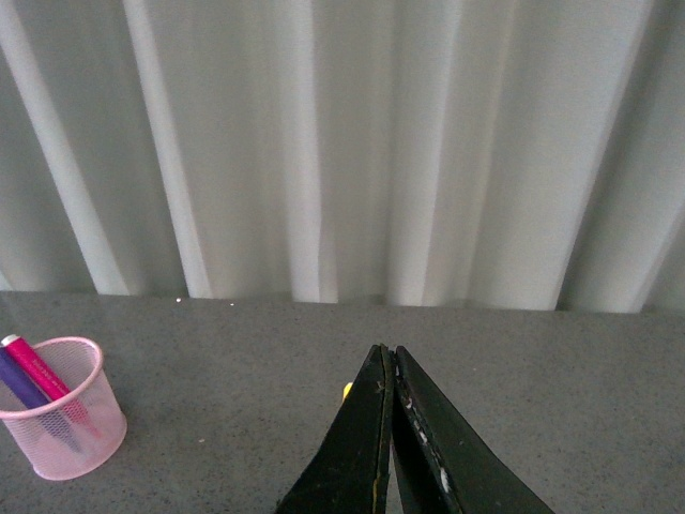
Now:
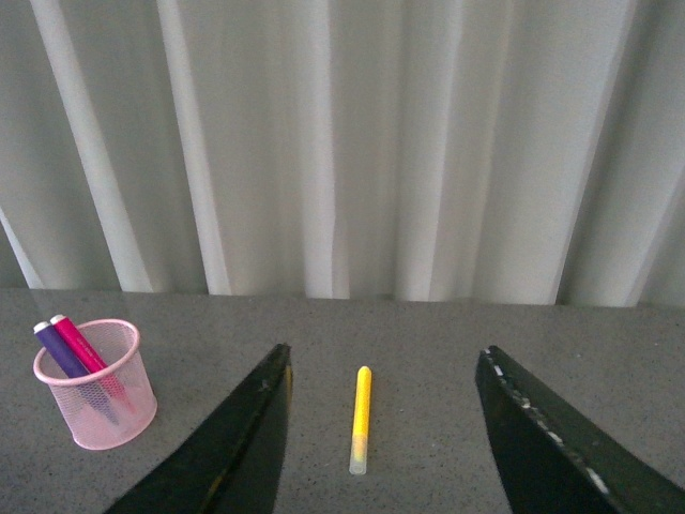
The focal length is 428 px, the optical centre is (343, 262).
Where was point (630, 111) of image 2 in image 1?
[644, 105]
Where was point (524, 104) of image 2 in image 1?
[529, 96]
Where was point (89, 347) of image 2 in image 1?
[47, 369]
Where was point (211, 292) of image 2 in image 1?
[191, 295]
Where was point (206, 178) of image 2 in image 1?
[180, 176]
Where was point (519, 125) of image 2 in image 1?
[522, 120]
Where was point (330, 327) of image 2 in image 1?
[316, 335]
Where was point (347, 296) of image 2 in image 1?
[335, 299]
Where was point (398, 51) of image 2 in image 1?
[391, 37]
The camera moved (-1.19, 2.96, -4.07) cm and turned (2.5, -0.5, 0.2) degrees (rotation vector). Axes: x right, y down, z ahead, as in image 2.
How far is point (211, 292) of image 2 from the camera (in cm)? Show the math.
Same point in image 1: (191, 295)
Lens distortion: small
Without the rotation = (191, 295) rotated by (-2.5, 0.5, -0.2) degrees = (195, 314)
Shift in y = 314 - 292 = 22 px
Pixels from centre = 314 - 262 = 52 px
Depth = (focal length · move down - pixels from centre · move ahead) / shift = (428 · 2.96 - 52 · (-4.07)) / 22 = (1266.88 - (-211.64)) / 22 = 1478.52 / 22 = 67.2 cm
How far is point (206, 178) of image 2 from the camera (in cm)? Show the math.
Same point in image 1: (180, 176)
Lens distortion: small
Without the rotation = (180, 176) rotated by (-2.5, 0.5, -0.2) degrees = (185, 196)
Shift in x = 185 - 206 = -21 px
Pixels from centre = 185 - 343 = -158 px
Depth = (focal length · move right - pixels from centre · move ahead) / shift = (428 · (-1.19) - (-158) · (-4.07)) / (-21) = (-509.32 - 643.06) / (-21) = -1152.38 / (-21) = 54.9 cm
